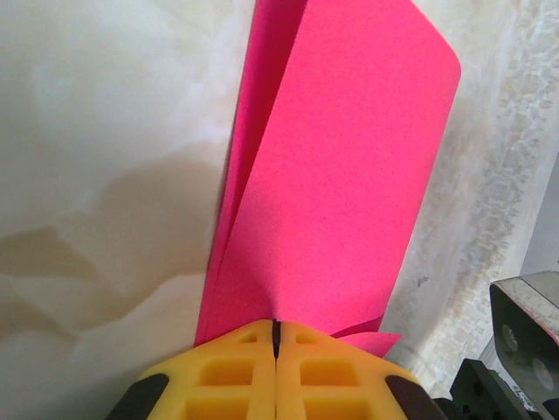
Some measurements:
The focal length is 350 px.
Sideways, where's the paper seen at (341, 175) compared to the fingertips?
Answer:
Right: 0.019 metres
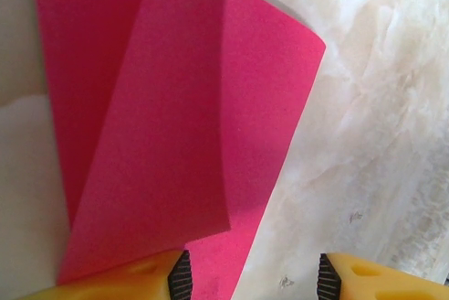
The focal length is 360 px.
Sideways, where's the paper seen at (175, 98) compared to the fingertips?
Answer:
Left: 0.016 metres
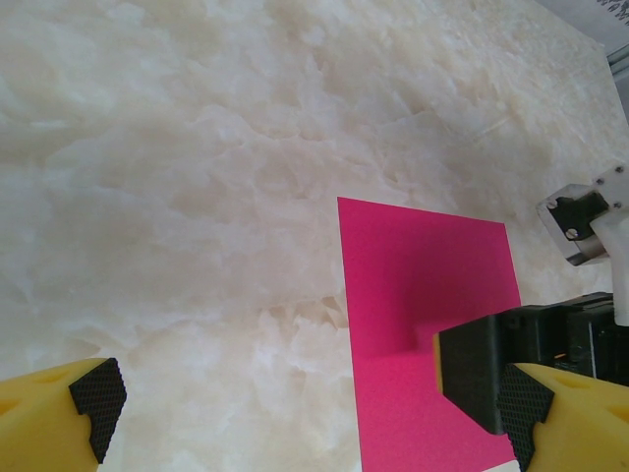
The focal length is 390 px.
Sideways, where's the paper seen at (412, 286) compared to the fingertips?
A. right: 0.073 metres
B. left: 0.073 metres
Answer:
A.
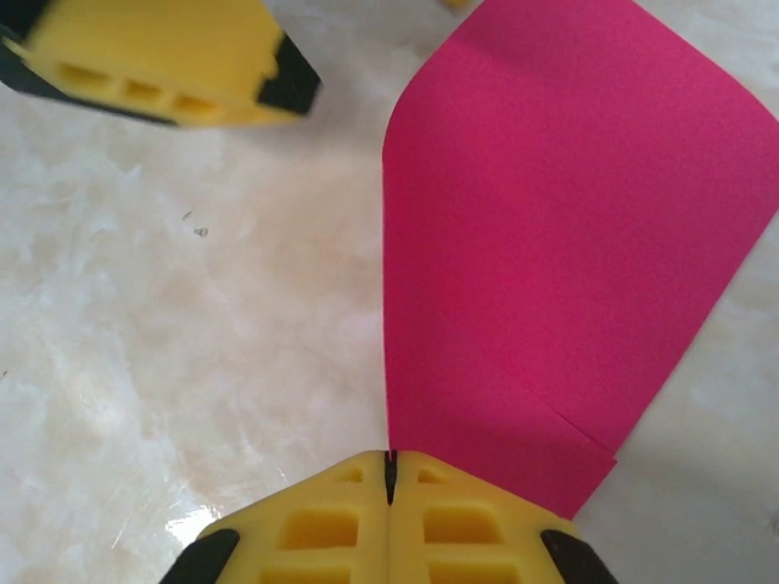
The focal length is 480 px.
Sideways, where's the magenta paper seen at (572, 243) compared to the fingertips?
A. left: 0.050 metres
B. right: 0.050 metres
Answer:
B.
